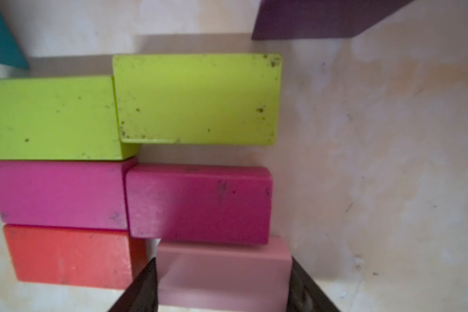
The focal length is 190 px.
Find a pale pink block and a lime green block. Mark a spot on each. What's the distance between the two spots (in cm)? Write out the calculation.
Pale pink block: at (236, 278), depth ≈ 8.0 cm
Lime green block: at (190, 99), depth ≈ 6.9 cm
Gap in the image plane ≈ 7.1 cm
Depth gap = 8.0 - 6.9 = 1.1 cm
Total distance = √(gap in the image plane² + depth gap²) = √(7.1² + 1.1²) = 7.2 cm
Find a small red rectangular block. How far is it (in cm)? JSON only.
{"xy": [60, 256], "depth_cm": 8.8}
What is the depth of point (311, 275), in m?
0.10
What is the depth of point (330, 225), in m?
0.09
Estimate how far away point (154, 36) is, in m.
0.08
